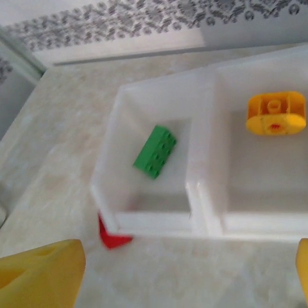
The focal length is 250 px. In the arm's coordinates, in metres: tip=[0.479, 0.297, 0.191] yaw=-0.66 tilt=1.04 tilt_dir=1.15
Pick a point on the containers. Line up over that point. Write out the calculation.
Containers: pixel (205, 193)
Spot straight below the gripper: (262, 285)
Offset right in the picture ≈ -0.029 m
Offset up in the picture ≈ 0.070 m
Picture right, in the arm's axes = (cos(yaw), sin(yaw)) = (cos(-0.66), sin(-0.66)) = (0.790, -0.613)
Picture up, in the arm's axes = (-sin(yaw), cos(yaw)) = (0.613, 0.790)
Move = offset right * picture right + offset up * picture up = -0.029 * (0.790, -0.613) + 0.070 * (0.613, 0.790) = (0.020, 0.073) m
Goal = tip + move = (0.479, 0.297) + (0.020, 0.073) = (0.499, 0.370) m
Length of the move = sqrt(0.020^2 + 0.073^2) = 0.076 m
Lined up before moving (within 0.02 m)? 0.076 >= 0.02, so no
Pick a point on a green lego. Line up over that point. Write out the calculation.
Green lego: pixel (155, 150)
Spot straight below the gripper: (262, 285)
Offset right in the picture ≈ -0.103 m
Offset up in the picture ≈ 0.153 m
Picture right, in the arm's axes = (cos(yaw), sin(yaw)) = (cos(-0.66), sin(-0.66)) = (0.790, -0.613)
Picture up, in the arm's axes = (-sin(yaw), cos(yaw)) = (0.613, 0.790)
Move = offset right * picture right + offset up * picture up = -0.103 * (0.790, -0.613) + 0.153 * (0.613, 0.790) = (0.012, 0.184) m
Goal = tip + move = (0.479, 0.297) + (0.012, 0.184) = (0.491, 0.481) m
Length of the move = sqrt(0.012^2 + 0.184^2) = 0.184 m
Lined up before moving (within 0.02 m)? 0.184 >= 0.02, so no
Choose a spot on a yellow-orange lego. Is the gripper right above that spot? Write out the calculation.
Yellow-orange lego: pixel (276, 114)
Spot straight below the gripper: (262, 285)
Offset right in the picture ≈ 0.046 m
Offset up in the picture ≈ 0.160 m
Picture right, in the arm's axes = (cos(yaw), sin(yaw)) = (cos(-0.66), sin(-0.66)) = (0.790, -0.613)
Picture up, in the arm's axes = (-sin(yaw), cos(yaw)) = (0.613, 0.790)
Move = offset right * picture right + offset up * picture up = 0.046 * (0.790, -0.613) + 0.160 * (0.613, 0.790) = (0.134, 0.098) m
Goal = tip + move = (0.479, 0.297) + (0.134, 0.098) = (0.613, 0.395) m
Length of the move = sqrt(0.134^2 + 0.098^2) = 0.166 m
Lined up (within 0.02 m)? 0.166 >= 0.02, so no
